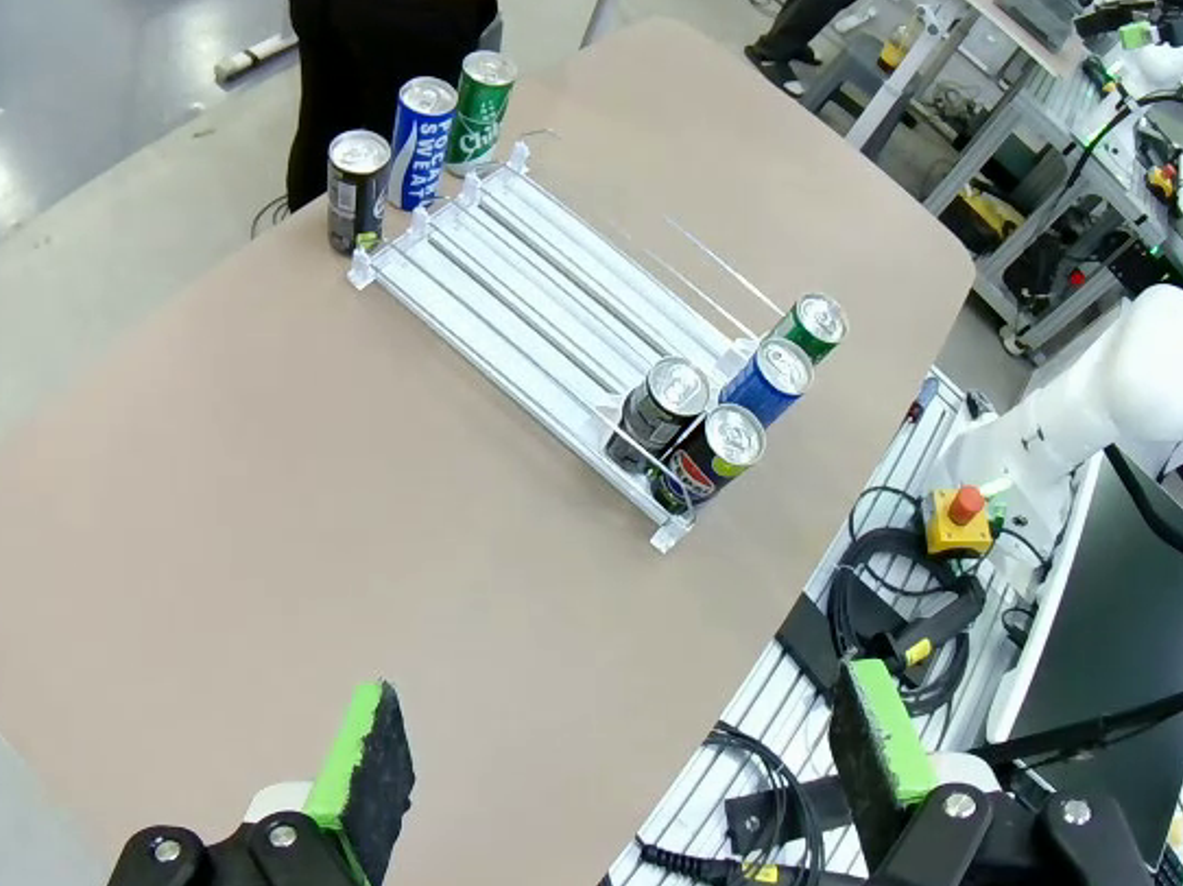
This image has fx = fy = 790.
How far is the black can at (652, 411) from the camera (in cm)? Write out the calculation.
Real size ≈ 5.1 cm
Opposite edges: (631, 392), (678, 435)
Apparent size = √((678 − 631)² + (435 − 392)²) = 64 px
Distance = focal length × real size ÷ apparent size = 790 × 5.1 ÷ 64 = 63.0 cm
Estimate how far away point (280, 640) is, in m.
0.56
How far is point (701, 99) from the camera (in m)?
0.96
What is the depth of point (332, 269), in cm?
69.9
